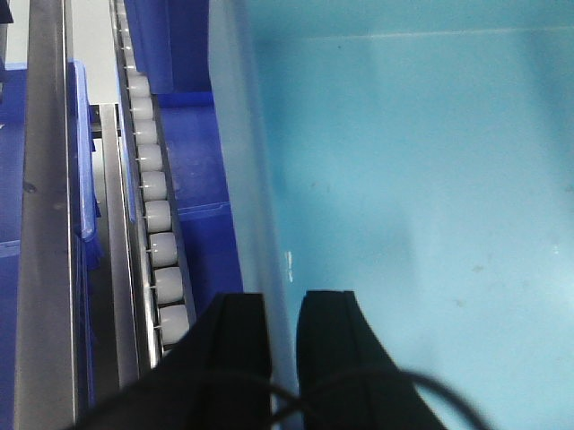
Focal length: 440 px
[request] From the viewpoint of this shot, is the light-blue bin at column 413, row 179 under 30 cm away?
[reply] yes
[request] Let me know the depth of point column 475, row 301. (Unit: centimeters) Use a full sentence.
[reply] The camera sees point column 475, row 301 at a depth of 21 cm.
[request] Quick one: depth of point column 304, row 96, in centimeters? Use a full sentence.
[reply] The camera is separated from point column 304, row 96 by 22 cm.
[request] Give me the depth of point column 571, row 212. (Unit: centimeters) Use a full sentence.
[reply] Point column 571, row 212 has a depth from the camera of 21 cm.
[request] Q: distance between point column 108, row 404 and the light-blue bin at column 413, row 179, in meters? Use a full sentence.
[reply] The distance from point column 108, row 404 to the light-blue bin at column 413, row 179 is 0.18 m.
